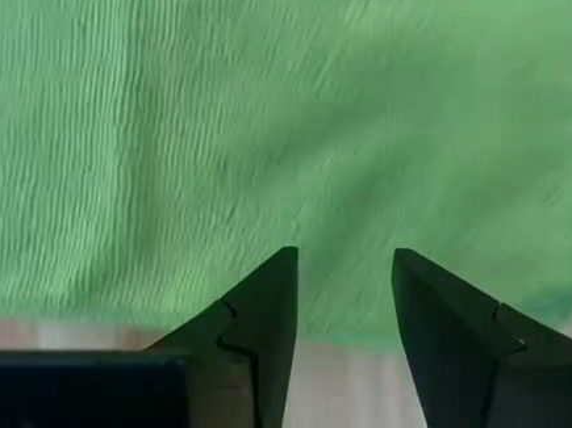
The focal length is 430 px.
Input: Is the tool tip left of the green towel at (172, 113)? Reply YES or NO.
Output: NO
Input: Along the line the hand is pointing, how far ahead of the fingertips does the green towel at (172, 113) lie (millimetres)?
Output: 46 mm
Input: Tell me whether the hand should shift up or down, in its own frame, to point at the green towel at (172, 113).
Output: up
